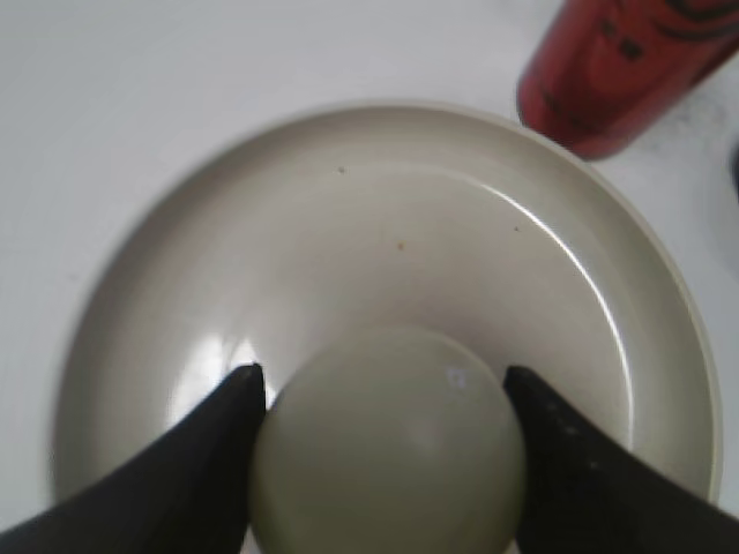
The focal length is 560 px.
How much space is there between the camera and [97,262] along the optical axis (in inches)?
8.24

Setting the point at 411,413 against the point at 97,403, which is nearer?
the point at 411,413

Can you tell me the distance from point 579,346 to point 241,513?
0.484 ft

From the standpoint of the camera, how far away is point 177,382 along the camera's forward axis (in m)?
0.19

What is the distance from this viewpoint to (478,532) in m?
0.09

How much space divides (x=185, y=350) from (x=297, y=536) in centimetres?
12.3

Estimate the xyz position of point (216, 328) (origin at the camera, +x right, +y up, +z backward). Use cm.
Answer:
(-5.6, -2.4, -20.2)

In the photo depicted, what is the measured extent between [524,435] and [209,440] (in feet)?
0.17

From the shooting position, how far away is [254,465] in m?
0.10

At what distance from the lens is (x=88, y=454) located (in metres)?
0.18

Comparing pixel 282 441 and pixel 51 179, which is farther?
pixel 51 179

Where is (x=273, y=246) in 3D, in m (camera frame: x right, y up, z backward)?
(-0.037, 0.005, -0.210)

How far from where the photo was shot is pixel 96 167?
0.22 meters

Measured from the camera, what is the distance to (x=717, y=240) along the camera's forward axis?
0.23 m

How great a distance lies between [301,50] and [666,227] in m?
0.16

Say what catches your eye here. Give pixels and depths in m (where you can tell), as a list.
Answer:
- pale cream egg (388, 450): 0.090 m
- beige plate (381, 207)

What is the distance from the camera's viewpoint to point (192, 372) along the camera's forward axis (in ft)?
0.65

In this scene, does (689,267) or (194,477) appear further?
(689,267)
